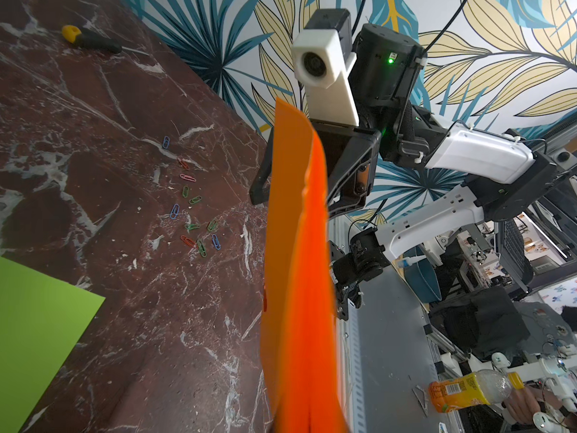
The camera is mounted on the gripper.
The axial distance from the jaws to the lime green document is 0.092 m.
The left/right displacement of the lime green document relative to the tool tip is 0.248 m to the left.
